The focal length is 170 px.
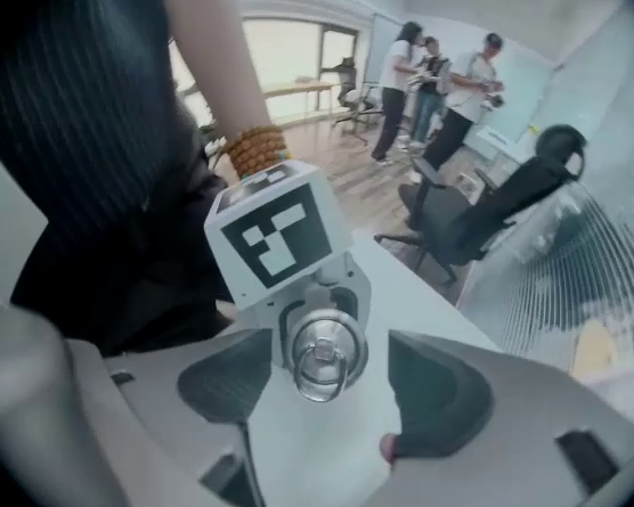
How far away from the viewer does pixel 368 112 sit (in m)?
2.356

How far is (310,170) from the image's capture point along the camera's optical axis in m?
0.083

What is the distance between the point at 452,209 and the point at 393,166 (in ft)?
4.729

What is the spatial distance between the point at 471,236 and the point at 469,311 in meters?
0.536

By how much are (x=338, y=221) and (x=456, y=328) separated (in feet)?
0.949

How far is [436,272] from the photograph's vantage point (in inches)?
44.40

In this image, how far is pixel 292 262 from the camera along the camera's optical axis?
4.13 inches

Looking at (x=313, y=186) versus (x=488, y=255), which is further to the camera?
(x=488, y=255)

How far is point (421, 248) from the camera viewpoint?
997 millimetres

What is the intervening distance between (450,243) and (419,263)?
370 mm

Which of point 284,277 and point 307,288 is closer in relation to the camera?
point 284,277

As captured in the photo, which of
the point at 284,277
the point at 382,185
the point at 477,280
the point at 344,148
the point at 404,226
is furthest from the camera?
the point at 344,148

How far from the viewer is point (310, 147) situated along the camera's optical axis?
2.196 meters

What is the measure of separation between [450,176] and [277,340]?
9.626 feet

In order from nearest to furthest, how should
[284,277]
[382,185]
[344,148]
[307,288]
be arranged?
[284,277] < [307,288] < [382,185] < [344,148]

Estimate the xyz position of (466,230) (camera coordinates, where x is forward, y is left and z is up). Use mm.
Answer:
(581, -638, 93)

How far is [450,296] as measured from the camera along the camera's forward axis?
1.019 meters

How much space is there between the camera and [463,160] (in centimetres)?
225.0

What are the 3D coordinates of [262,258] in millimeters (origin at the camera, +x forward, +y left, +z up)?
(96, 31, -3)

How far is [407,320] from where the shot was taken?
23.8cm

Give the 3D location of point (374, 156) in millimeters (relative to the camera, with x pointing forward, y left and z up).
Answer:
(1974, -739, 1263)

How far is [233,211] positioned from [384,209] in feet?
5.368
